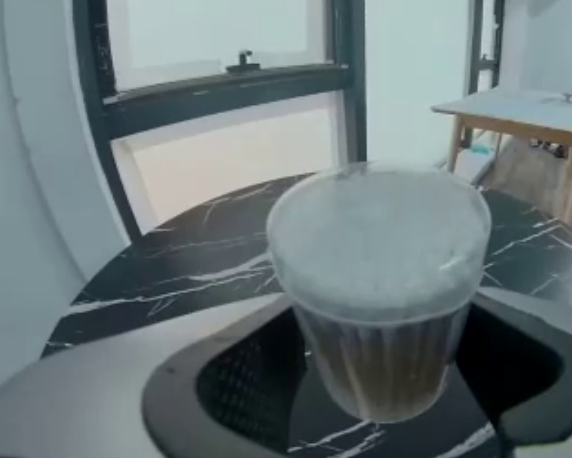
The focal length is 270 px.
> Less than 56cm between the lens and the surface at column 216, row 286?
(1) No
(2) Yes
(2)
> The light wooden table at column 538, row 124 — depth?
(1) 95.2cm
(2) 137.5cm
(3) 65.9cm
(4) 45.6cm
(3)
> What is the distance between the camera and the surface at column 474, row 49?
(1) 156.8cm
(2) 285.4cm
(1)
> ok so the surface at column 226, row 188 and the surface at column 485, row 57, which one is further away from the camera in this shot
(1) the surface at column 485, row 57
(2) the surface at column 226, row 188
(1)
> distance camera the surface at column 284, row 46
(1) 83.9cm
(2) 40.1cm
(1)
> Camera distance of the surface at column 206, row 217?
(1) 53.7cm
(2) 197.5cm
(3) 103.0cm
(1)
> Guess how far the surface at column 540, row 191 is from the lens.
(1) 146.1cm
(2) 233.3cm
(1)
